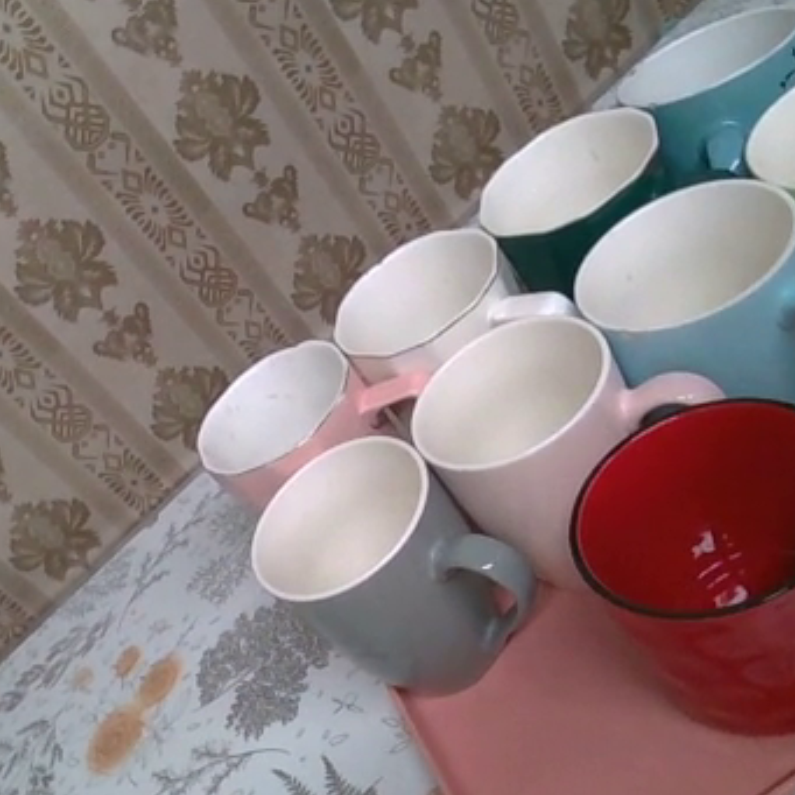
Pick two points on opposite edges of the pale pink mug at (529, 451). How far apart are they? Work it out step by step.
Actual span ≈ 8.3 cm
Edge pixels: (477, 523), (607, 344)
Span in pixels = √((607 - 477)² + (523 - 344)²) = 221 px
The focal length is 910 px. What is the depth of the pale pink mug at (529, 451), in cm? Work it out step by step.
Depth = focal length × actual span / span in pixels = 910 × 8.3 / 221 = 34.2 cm
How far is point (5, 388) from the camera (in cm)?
61.1
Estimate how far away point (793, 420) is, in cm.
28.8
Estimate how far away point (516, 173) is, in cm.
43.1
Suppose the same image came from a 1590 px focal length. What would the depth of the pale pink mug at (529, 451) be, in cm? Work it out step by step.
Depth = focal length × actual span / span in pixels = 1590 × 8.3 / 221 = 59.7 cm
